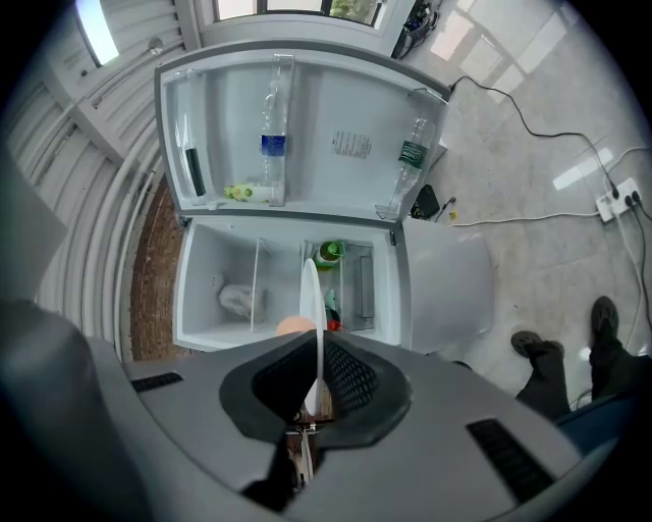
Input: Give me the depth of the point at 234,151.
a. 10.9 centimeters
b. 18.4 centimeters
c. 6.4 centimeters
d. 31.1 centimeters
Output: d
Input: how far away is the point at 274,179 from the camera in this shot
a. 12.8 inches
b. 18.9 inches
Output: a
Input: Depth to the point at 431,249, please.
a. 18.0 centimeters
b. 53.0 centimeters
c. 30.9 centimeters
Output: b
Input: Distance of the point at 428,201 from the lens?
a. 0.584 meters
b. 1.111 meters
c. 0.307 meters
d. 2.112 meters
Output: b
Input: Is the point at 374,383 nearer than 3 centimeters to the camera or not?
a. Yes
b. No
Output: b
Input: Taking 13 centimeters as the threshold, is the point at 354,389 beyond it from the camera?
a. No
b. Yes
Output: a
